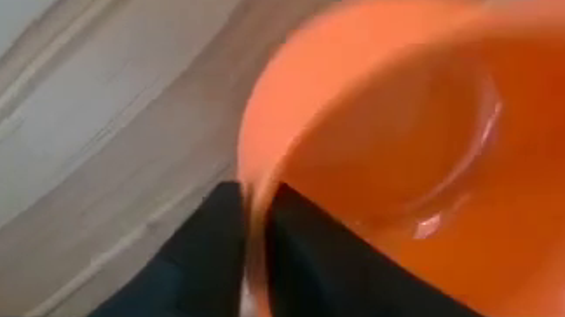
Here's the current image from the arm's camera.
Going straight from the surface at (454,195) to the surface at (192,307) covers 0.101m.
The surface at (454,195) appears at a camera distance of 0.148m.
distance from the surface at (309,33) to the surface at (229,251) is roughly 0.064m
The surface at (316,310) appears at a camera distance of 0.074m.
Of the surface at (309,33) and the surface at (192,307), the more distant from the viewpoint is the surface at (309,33).
